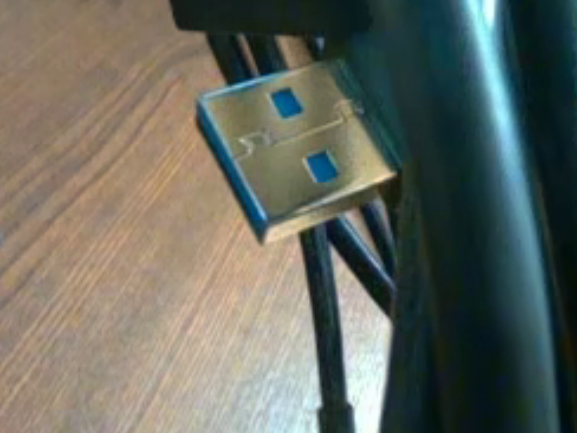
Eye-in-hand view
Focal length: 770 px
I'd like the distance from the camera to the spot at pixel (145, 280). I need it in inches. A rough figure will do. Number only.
15

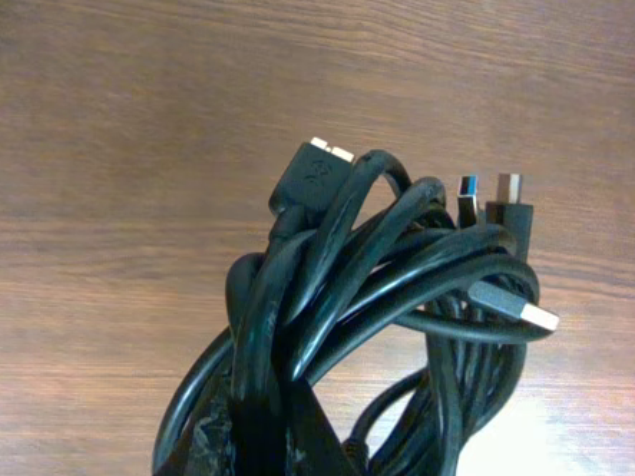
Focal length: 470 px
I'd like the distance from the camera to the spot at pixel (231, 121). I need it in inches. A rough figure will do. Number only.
12

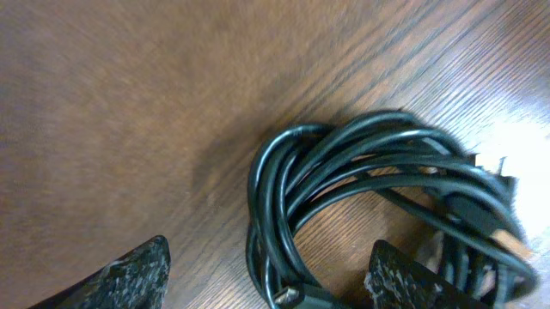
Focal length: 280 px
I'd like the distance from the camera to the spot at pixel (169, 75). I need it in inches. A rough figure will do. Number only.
6

